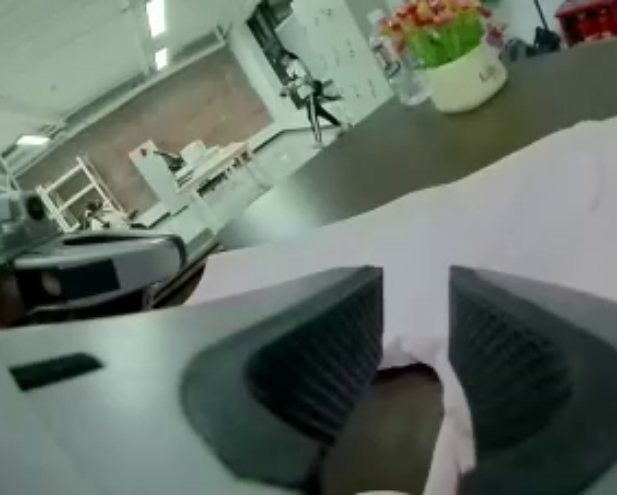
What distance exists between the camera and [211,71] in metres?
5.836

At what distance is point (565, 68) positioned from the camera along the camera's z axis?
1.009ft

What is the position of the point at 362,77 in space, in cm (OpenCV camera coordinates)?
(46.6, -162.4, 292.2)

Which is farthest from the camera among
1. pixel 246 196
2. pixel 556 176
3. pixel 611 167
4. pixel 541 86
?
pixel 246 196

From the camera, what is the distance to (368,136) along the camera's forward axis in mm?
585

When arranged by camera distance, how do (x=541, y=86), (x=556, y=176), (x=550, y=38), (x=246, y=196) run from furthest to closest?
1. (x=246, y=196)
2. (x=550, y=38)
3. (x=541, y=86)
4. (x=556, y=176)

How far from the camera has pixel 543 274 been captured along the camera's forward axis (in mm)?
169

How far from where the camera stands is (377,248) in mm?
308

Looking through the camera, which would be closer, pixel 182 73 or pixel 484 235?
pixel 484 235

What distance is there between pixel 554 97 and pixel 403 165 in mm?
215

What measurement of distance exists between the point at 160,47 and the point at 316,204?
5.664 metres

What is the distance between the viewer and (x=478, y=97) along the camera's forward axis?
15.43 inches

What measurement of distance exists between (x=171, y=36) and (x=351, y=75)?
3.818m

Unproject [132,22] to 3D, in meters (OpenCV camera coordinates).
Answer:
(-2.316, -2.394, 3.365)

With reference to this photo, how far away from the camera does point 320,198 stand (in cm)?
49.7

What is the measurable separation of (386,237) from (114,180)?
22.279 ft

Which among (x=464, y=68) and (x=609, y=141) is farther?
(x=464, y=68)

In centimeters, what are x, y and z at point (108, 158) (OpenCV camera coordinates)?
(-363.7, -129.0, 579.5)

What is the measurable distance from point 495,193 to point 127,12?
13.850 ft

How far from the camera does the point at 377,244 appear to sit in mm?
313

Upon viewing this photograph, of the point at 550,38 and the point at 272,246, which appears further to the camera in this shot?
the point at 550,38

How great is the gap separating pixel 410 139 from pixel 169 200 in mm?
6583

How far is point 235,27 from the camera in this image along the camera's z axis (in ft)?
17.246
